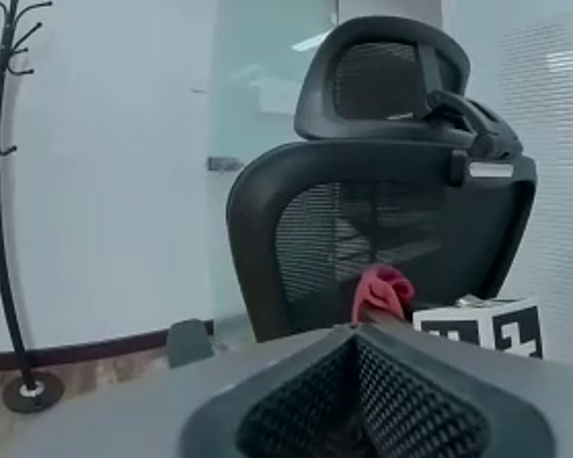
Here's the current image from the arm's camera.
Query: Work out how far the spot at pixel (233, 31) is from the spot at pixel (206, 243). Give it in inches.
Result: 47.6 inches
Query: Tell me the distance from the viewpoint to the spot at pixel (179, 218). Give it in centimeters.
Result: 164.3 centimeters
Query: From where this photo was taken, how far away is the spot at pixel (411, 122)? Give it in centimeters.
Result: 33.9 centimeters
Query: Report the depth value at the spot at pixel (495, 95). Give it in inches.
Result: 42.2 inches
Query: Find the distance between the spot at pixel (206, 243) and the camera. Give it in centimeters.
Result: 173.7 centimeters
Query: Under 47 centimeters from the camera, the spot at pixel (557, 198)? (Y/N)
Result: N
